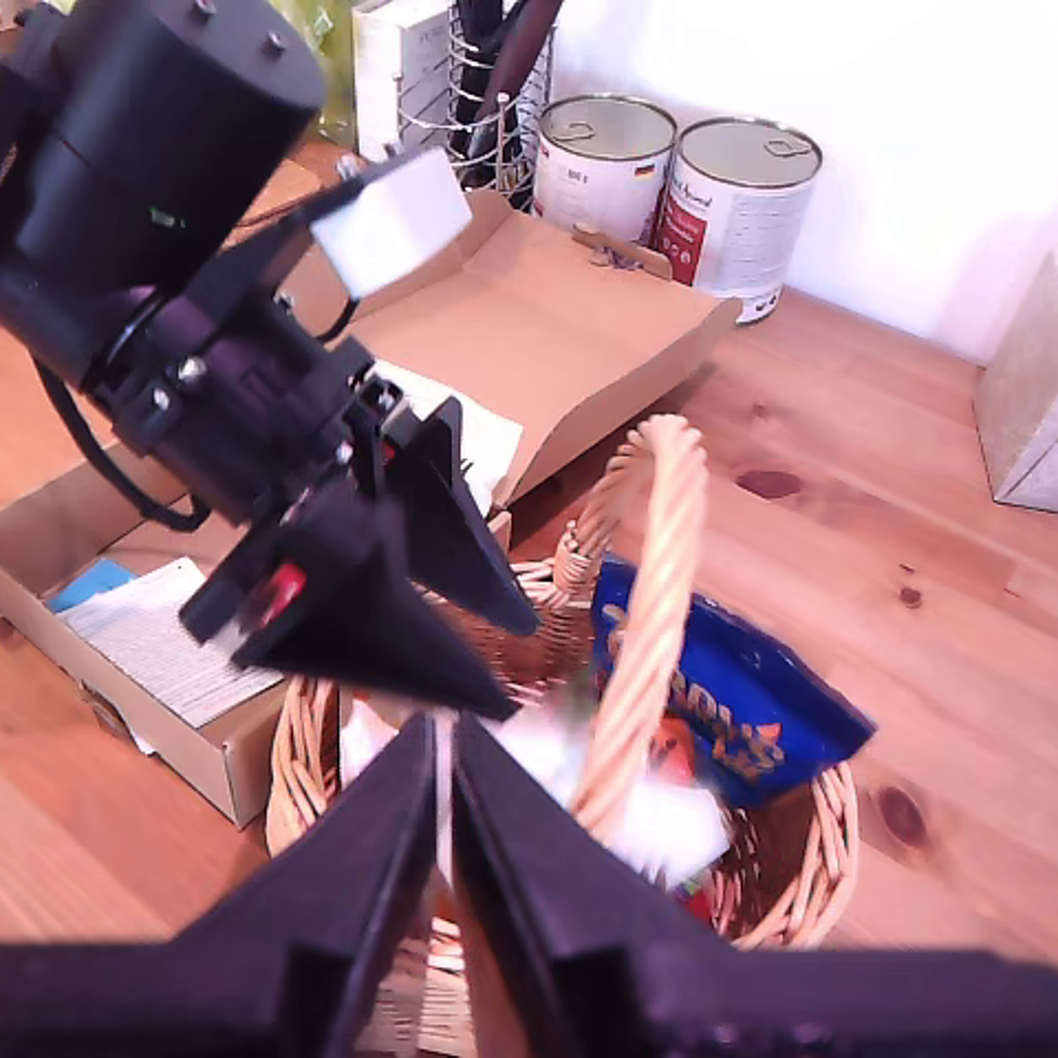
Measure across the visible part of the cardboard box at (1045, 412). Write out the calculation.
Physical span ~ 15.8 cm
Edge pixels: (1045, 261), (1045, 510)
Span in the image = 510 - 261 = 249 px
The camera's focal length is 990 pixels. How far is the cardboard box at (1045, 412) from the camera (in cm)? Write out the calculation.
Depth = focal length * physical span / span in the image = 990 * 15.8 / 249 = 62.8 cm
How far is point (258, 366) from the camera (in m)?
0.28
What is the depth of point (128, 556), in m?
0.59
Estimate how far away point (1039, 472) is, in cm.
62.5
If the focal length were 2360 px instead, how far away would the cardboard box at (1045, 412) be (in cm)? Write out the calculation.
Depth = focal length * physical span / span in the image = 2360 * 15.8 / 249 = 149.8 cm
